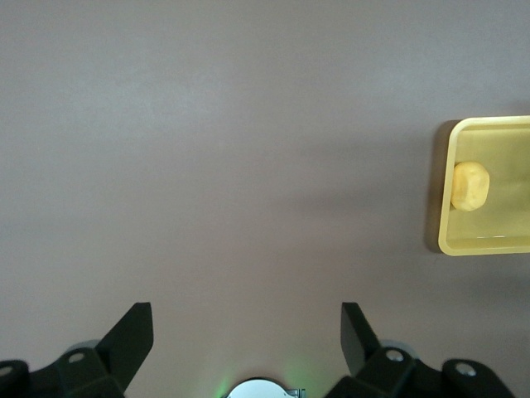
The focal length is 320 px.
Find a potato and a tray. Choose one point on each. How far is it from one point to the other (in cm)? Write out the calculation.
Potato: pixel (470, 186), depth ≈ 57.2 cm
Tray: pixel (507, 199), depth ≈ 61.8 cm
Offset across the image ≈ 10.4 cm
Depth offset = 61.8 − 57.2 = 4.6 cm
Distance = √(offset across the image² + depth offset²) = √(10.4² + 4.6²) = 11.4 cm
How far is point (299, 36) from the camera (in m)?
0.545
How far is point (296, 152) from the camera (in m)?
0.593
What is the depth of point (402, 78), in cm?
56.3
